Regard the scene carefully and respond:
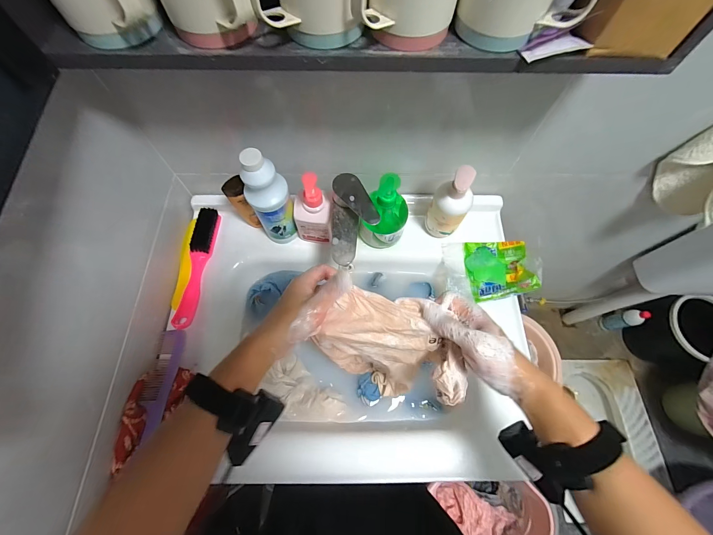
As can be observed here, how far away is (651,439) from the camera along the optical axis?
1171 mm

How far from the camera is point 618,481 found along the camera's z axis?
24.0 centimetres

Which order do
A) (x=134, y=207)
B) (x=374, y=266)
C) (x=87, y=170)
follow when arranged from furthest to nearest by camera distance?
(x=374, y=266) > (x=134, y=207) > (x=87, y=170)

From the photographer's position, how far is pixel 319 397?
0.500m

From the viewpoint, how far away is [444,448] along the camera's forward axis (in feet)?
1.487

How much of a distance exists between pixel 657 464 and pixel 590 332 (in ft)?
1.686

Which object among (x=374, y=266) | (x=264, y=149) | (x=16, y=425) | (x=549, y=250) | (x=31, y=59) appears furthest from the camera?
(x=549, y=250)

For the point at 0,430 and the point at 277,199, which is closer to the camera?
the point at 0,430

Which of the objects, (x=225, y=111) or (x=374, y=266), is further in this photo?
(x=374, y=266)

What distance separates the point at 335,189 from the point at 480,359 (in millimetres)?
300

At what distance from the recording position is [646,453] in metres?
1.172

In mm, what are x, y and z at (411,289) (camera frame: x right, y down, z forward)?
(109, 43, 591)

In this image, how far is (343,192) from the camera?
1.463 ft

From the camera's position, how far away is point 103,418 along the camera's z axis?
383 mm

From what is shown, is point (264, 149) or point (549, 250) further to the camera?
point (549, 250)

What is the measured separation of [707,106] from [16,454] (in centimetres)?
93.3

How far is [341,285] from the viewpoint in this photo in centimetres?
29.8

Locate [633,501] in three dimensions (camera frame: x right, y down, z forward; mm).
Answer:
(214, 181, 232)

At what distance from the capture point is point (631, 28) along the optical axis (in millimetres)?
252

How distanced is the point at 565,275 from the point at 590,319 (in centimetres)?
43.4

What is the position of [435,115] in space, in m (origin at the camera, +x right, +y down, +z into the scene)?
(0.134, -0.256, 0.505)

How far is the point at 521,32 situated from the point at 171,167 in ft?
1.710

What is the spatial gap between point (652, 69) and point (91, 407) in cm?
71.1
